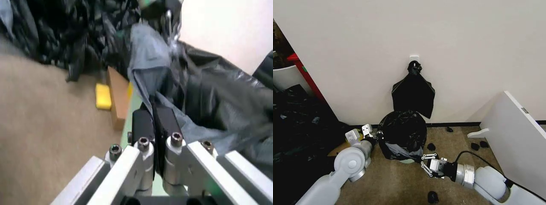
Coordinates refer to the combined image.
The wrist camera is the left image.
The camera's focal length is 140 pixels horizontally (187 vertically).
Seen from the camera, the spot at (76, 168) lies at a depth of 13 inches.
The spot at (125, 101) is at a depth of 21 inches.
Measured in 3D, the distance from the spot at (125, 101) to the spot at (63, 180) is 11 inches.
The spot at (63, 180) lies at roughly 12 inches from the camera.
